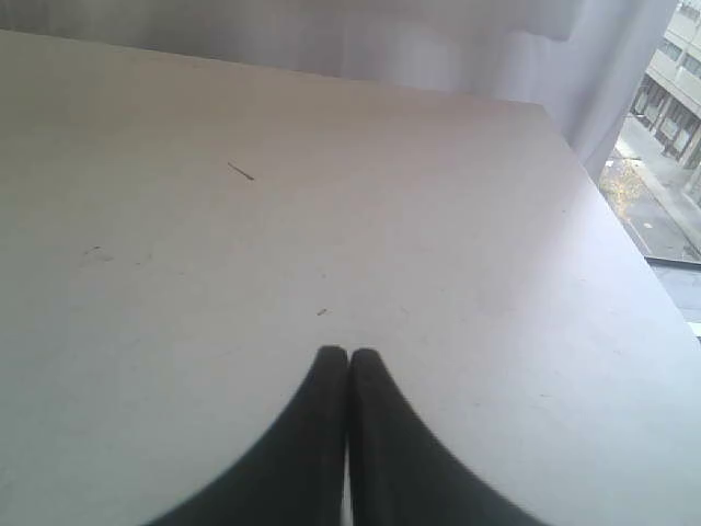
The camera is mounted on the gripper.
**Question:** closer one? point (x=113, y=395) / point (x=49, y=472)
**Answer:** point (x=49, y=472)

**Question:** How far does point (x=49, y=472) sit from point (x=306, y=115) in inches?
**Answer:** approximately 15.9 in

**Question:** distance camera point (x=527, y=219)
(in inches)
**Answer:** approximately 16.6 in

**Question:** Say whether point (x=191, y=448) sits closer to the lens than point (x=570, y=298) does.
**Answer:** yes

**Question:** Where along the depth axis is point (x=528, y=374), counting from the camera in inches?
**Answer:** approximately 11.3 in

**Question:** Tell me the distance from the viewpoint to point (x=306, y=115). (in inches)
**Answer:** approximately 21.6 in

